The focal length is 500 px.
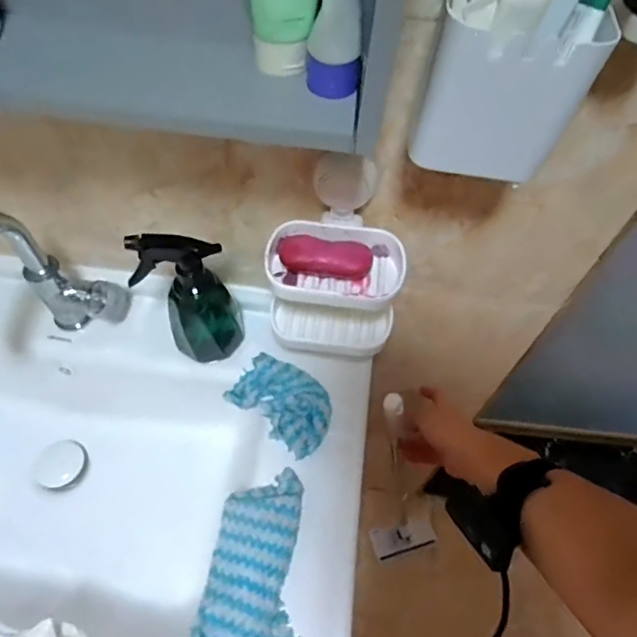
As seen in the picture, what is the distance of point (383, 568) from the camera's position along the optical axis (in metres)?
1.124

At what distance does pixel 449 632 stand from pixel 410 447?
674mm

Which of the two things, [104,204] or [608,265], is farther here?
[608,265]

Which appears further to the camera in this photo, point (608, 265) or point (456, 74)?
point (608, 265)

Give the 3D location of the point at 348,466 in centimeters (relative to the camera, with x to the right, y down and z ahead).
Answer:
(3.4, 16.6, 56.5)

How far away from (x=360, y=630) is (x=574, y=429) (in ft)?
2.322

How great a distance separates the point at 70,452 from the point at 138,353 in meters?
0.166

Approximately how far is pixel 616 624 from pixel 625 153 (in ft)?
1.192

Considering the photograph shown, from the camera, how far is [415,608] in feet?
3.580

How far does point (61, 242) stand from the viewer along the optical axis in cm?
61.4

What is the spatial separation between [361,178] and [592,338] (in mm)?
889

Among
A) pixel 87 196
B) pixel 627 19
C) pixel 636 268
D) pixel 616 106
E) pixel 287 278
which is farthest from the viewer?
pixel 636 268

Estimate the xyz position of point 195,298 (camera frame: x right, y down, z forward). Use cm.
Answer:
(-13.4, -2.2, 54.5)

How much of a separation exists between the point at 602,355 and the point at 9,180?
45.86 inches

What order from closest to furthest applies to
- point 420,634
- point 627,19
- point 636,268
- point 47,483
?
point 627,19 → point 47,483 → point 636,268 → point 420,634

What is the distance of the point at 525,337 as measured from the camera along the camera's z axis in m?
0.676

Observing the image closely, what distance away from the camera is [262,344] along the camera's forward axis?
63.9 cm

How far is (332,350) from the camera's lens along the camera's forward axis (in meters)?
0.560

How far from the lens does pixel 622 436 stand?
122.1 centimetres

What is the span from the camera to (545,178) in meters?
0.453

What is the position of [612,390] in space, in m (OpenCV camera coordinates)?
(0.686, 0.168, 1.173)

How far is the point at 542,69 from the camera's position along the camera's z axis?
302mm

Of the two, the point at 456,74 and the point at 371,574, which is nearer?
the point at 456,74
